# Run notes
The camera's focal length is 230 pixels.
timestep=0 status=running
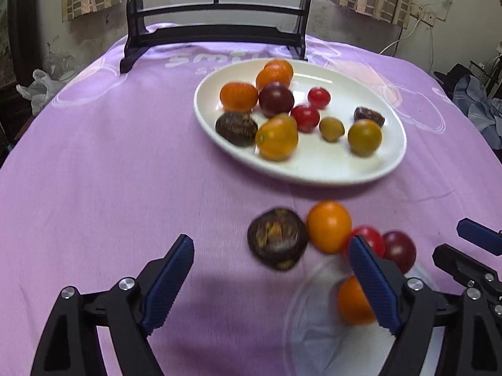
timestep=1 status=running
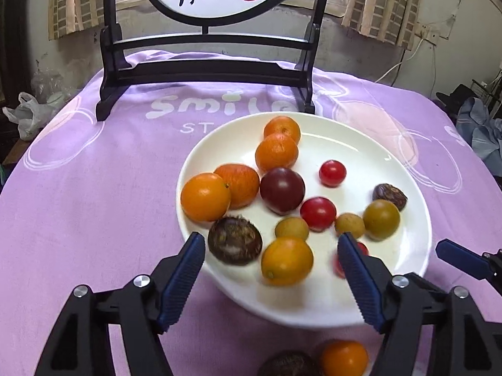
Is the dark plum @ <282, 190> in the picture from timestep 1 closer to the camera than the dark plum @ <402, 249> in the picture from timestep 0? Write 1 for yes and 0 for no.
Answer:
0
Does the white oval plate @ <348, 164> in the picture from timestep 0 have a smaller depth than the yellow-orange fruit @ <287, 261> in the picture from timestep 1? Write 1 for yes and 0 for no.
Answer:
0
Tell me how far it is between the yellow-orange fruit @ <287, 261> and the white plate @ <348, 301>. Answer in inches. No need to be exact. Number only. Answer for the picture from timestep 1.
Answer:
3
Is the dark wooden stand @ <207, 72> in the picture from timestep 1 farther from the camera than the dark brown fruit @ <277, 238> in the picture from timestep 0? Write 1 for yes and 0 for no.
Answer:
1
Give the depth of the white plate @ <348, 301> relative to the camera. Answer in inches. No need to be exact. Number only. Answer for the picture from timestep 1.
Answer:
6
